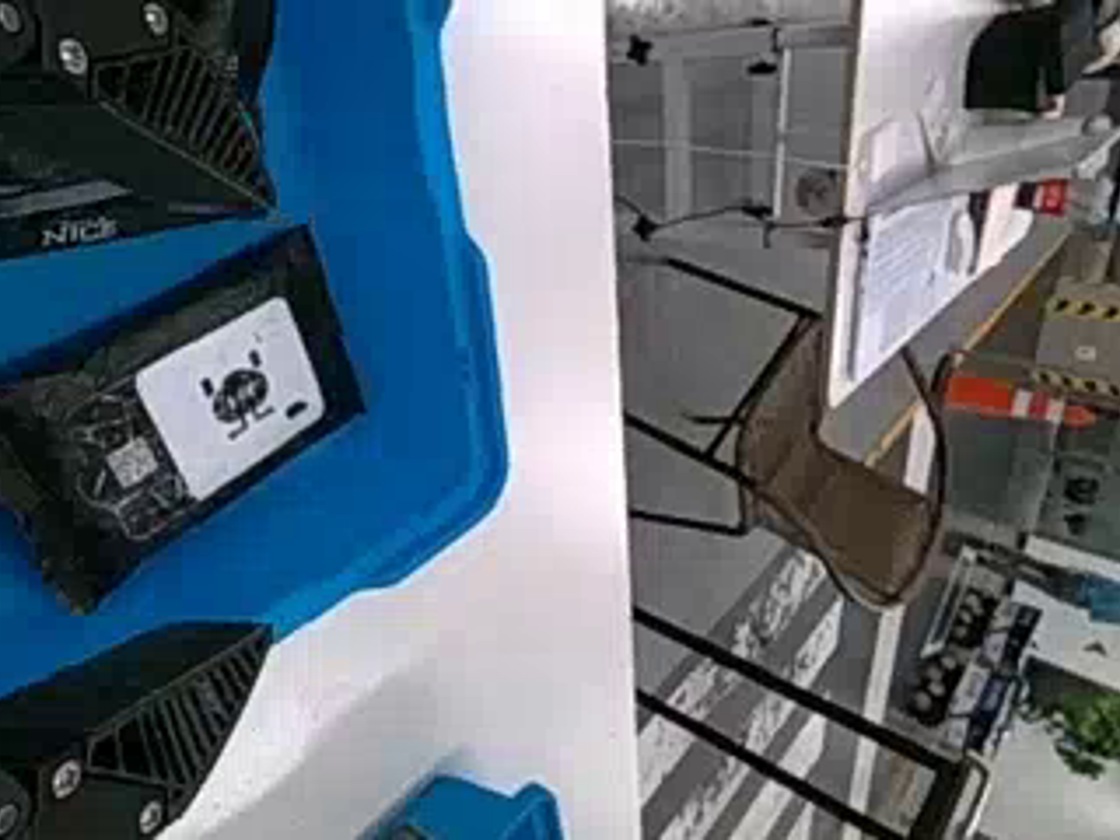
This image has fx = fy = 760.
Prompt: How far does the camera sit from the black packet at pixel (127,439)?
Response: 25.6cm

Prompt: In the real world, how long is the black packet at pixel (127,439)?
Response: 13.3cm

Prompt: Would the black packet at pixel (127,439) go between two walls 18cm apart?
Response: Yes

